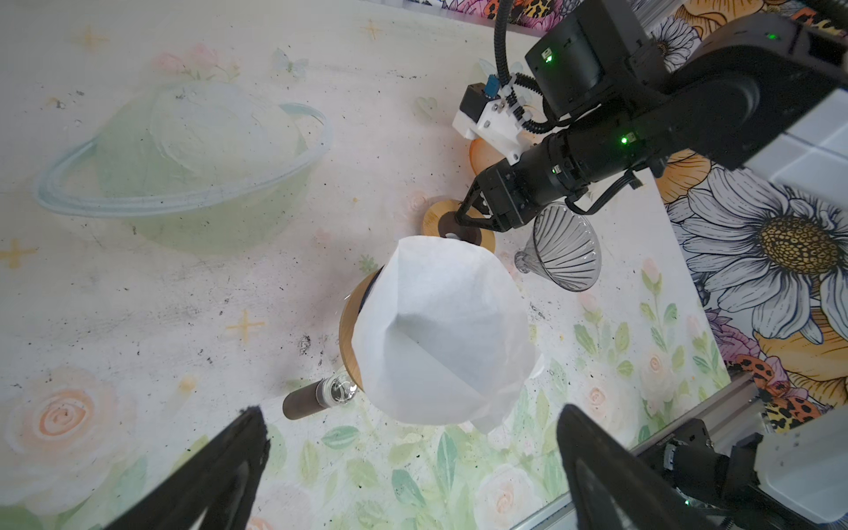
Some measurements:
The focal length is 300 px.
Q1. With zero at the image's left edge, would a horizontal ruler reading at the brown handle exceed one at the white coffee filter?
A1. no

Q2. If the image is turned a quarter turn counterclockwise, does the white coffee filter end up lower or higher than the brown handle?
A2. higher

